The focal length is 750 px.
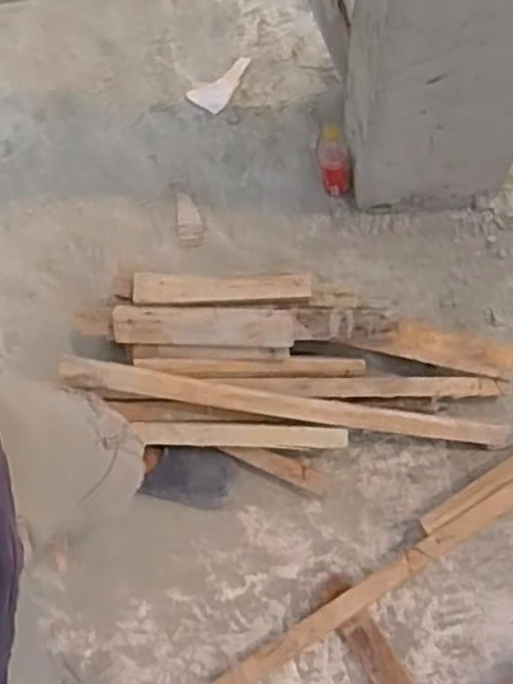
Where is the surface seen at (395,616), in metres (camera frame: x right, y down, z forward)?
(0.237, 0.463, 1.264)

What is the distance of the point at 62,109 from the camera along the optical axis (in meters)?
1.657

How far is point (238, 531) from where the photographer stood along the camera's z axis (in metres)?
1.318

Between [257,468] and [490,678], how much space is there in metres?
0.515

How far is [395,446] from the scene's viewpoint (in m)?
1.362

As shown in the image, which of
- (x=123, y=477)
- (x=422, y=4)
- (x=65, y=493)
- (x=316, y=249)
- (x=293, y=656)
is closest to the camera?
(x=65, y=493)

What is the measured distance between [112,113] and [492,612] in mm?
1251

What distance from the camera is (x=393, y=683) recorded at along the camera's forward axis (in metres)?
1.177

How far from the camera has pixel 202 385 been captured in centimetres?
123.9

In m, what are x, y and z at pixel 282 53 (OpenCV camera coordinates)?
(0.061, -0.658, 1.679)

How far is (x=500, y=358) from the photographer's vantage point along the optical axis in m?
1.295

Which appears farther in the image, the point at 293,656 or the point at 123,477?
the point at 293,656

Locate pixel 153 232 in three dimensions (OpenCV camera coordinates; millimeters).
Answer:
(-208, -224, 1537)

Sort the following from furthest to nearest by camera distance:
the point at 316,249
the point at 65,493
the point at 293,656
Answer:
1. the point at 316,249
2. the point at 293,656
3. the point at 65,493

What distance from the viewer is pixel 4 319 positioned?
1.490 meters

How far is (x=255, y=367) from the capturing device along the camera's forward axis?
1301 millimetres

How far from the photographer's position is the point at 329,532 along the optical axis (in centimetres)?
131.0

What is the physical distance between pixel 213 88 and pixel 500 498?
1.030 metres

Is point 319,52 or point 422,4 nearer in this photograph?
point 422,4

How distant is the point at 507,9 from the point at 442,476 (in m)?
0.792

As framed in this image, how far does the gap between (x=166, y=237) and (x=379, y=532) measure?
0.711 m

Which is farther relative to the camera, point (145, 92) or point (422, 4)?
point (145, 92)

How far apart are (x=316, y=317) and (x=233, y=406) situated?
207 millimetres
